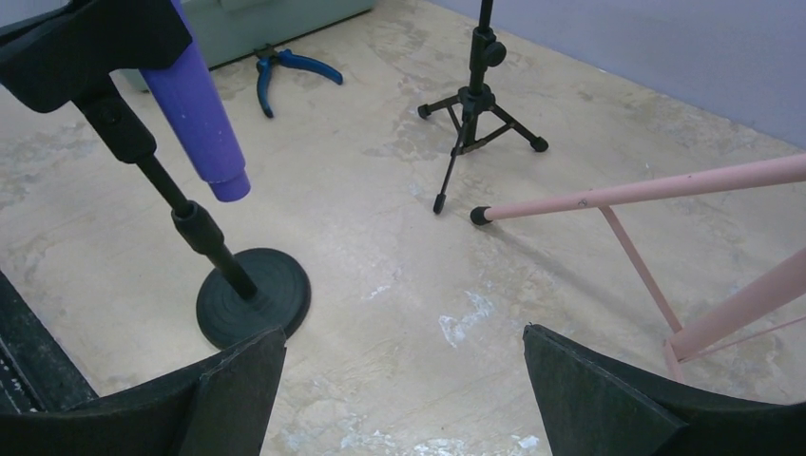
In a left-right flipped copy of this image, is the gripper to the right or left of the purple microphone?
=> Left.
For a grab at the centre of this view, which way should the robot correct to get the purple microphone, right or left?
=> Left.
